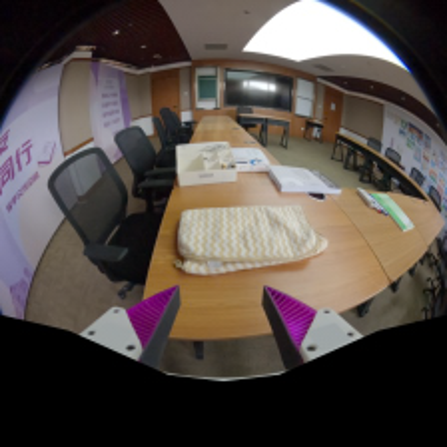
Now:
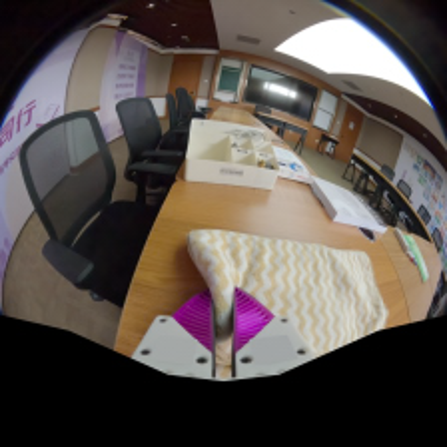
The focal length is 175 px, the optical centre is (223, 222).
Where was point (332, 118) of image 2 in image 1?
[312, 103]
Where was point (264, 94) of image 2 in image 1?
[244, 94]
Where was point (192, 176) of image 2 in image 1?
[183, 183]
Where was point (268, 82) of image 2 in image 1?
[246, 81]
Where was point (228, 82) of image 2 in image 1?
[207, 90]
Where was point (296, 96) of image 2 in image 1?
[276, 89]
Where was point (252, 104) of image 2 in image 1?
[234, 107]
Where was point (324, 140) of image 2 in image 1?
[309, 126]
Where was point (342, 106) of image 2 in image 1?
[320, 90]
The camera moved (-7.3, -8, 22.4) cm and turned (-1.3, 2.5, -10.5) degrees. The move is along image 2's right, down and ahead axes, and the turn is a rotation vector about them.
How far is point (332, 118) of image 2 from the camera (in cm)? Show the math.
In image 1: (312, 103)
Lens distortion: too large to triangulate
Depth by eye ~ 438.1 cm
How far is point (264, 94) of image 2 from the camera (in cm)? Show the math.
In image 1: (244, 94)
Lens distortion: too large to triangulate
Depth by eye ~ 406.7 cm
